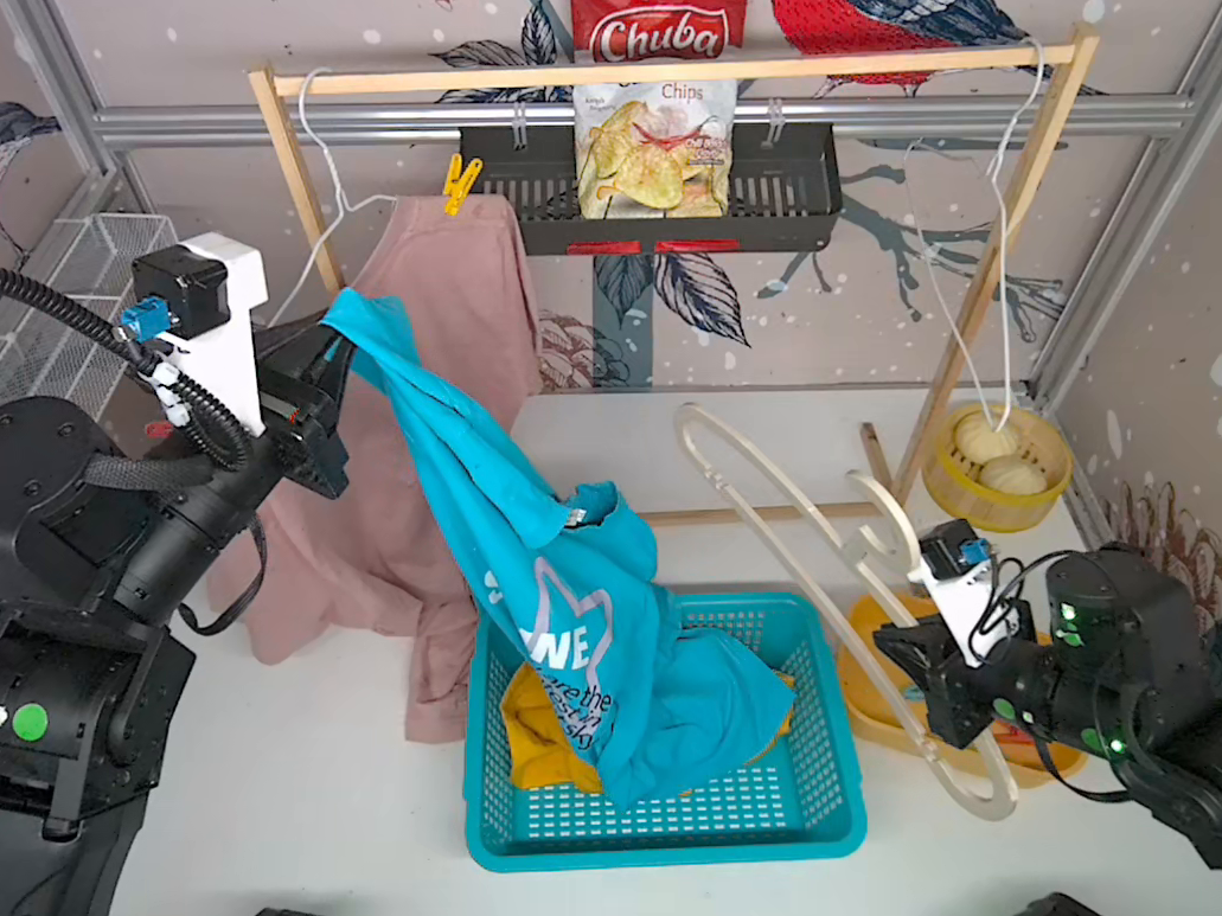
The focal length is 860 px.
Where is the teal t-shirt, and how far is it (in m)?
(578, 601), 0.698 m
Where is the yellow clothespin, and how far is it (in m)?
(460, 179), 0.782 m
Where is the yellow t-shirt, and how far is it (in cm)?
(545, 754), 85.7 cm
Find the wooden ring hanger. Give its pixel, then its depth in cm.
(883, 544), 60.9 cm
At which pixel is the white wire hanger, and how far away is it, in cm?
(915, 145), 102.1 cm
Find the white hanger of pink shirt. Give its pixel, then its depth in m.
(304, 78), 0.610 m
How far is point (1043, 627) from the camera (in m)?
0.513
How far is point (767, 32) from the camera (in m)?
0.911
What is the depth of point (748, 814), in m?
0.858
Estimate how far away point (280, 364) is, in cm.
44.1
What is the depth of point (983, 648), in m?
0.576
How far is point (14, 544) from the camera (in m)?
0.320
